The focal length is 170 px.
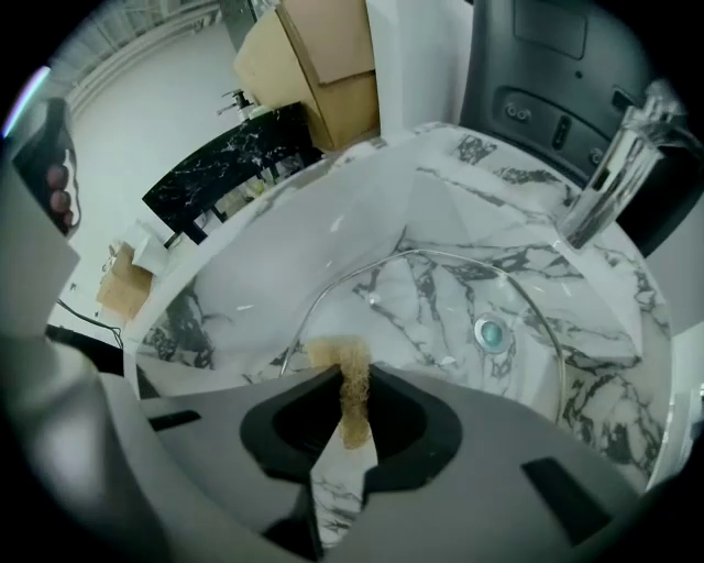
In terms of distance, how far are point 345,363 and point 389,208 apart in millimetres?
174

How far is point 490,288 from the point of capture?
19.6 cm

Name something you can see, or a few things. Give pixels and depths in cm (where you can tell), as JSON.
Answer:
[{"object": "drain", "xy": [488, 334], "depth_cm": 18.7}, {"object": "glass lid", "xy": [440, 329]}, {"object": "tap", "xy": [611, 177]}]

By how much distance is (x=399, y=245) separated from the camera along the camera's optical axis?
0.275 meters

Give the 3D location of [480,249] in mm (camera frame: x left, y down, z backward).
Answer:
(-155, -42, -173)

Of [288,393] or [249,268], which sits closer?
[288,393]

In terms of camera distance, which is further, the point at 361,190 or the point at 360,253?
the point at 360,253

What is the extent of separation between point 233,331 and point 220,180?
46.7 centimetres

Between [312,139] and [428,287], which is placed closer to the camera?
[428,287]

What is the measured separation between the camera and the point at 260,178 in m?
0.424

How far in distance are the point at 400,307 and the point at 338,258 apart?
112 mm

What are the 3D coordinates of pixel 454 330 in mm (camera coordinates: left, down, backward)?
(-136, 63, -198)

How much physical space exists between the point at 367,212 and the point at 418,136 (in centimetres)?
10.2

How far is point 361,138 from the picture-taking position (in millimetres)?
479

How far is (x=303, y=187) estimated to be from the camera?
10.2 cm

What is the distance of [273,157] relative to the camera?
40.5 cm

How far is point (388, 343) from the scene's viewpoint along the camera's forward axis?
0.665ft

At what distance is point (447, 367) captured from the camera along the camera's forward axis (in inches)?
6.97
